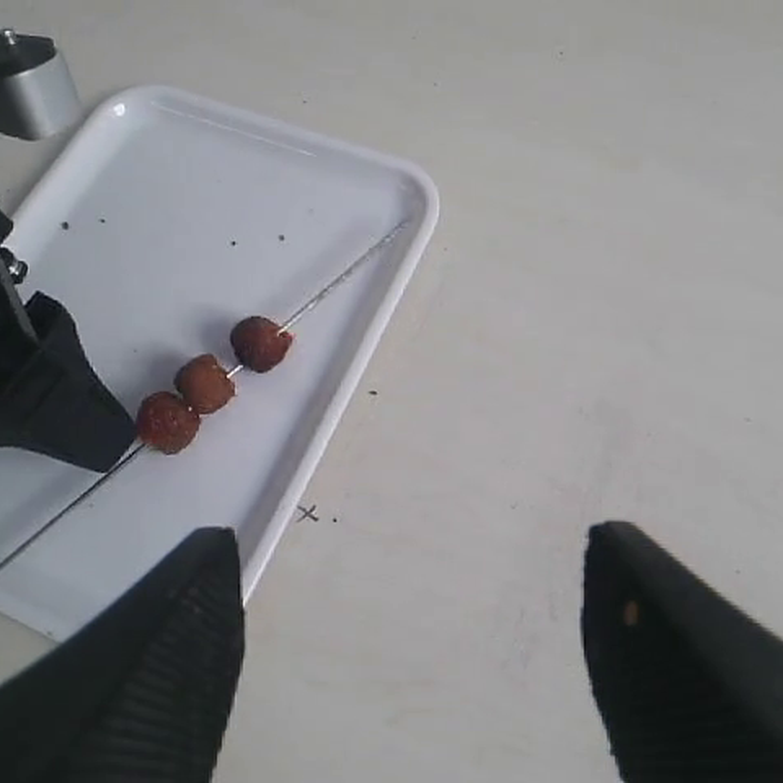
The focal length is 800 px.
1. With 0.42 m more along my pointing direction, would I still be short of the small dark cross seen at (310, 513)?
nope
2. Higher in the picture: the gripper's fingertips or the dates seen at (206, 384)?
the dates seen at (206, 384)
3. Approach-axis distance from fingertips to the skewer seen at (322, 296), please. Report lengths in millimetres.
270 mm
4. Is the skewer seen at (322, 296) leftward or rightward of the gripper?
left
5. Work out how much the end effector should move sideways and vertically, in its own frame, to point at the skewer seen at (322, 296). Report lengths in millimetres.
38 mm to the left / 31 mm down
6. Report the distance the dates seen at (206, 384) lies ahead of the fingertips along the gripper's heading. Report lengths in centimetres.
21.6 cm
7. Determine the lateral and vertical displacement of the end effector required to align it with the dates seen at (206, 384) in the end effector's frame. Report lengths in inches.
3.3 in to the left / 2.2 in down
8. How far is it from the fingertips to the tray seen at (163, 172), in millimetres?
353 mm
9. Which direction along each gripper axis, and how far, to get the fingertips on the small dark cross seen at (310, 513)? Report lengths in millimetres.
38 mm to the left / 104 mm down / 193 mm forward
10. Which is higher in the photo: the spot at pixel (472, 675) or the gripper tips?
the gripper tips
